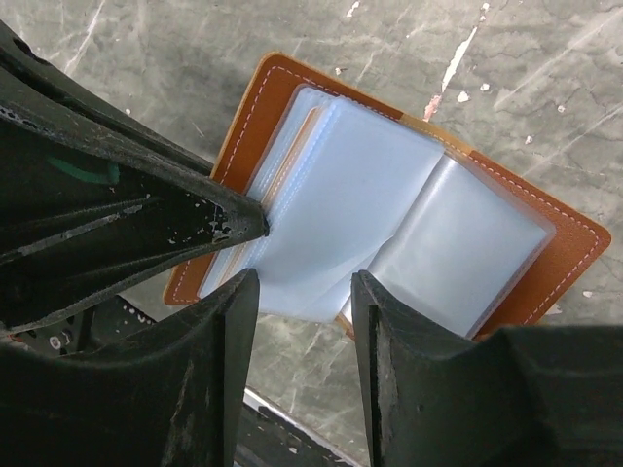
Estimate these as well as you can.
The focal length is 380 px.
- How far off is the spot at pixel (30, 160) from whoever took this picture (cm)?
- Approximately 9.4 centimetres
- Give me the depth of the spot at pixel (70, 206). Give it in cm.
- Approximately 10.3 centimetres
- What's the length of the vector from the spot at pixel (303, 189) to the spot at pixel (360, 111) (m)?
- Approximately 0.032 metres
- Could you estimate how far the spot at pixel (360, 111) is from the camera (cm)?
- Approximately 12.2 centimetres
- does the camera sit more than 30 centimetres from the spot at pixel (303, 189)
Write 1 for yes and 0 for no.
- 0
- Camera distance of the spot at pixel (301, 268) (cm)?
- Approximately 15.3 centimetres
